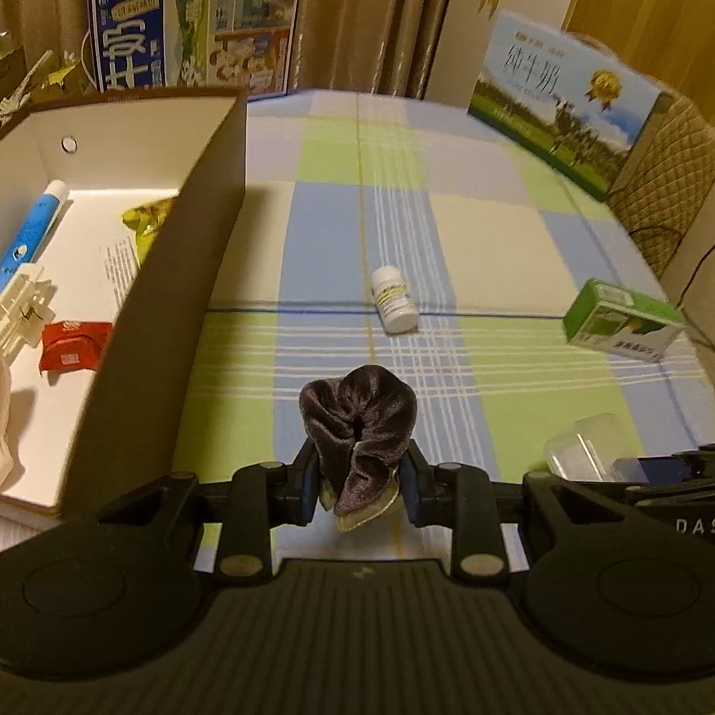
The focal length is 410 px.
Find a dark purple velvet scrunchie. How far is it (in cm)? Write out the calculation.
Position in the image: (358, 428)
Opposite edges: (317, 456), (411, 437)
Apparent span = sqrt((411 - 317)**2 + (456 - 437)**2) = 96 px
Real span ~ 2.9 cm
Depth = focal length * real span / apparent span = 410 * 2.9 / 96 = 12.4 cm
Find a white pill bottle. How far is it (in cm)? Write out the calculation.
Position in the image: (394, 298)
Opposite edges: (381, 266), (405, 332)
Apparent span = sqrt((405 - 381)**2 + (332 - 266)**2) = 70 px
Real span ~ 5.4 cm
Depth = focal length * real span / apparent span = 410 * 5.4 / 70 = 31.6 cm
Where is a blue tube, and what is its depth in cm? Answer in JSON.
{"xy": [30, 234], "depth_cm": 28.7}
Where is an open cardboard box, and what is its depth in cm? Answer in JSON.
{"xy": [206, 218], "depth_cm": 25.1}
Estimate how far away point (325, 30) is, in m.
1.13
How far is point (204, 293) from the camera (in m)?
0.28
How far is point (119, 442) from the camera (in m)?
0.14
